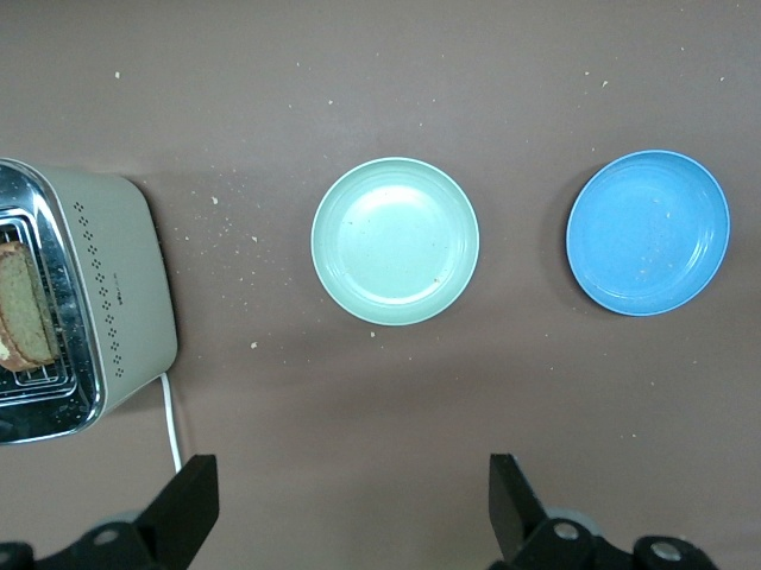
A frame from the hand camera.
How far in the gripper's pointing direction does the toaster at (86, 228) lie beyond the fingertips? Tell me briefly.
I'd say 0.258 metres.
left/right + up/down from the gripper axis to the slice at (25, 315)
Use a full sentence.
It's 0.283 metres left and 0.023 metres up in the gripper's frame.
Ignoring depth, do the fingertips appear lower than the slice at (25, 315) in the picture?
Yes.
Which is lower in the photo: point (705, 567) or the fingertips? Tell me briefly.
Point (705, 567) is lower in the photo.
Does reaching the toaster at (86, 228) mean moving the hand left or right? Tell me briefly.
From what I can see, left.
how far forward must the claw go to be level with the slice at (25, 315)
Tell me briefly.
Roughly 0.211 metres ahead of the tips.
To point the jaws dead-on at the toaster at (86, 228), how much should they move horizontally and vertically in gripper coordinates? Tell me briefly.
Go 0.260 metres left and 0.096 metres up.
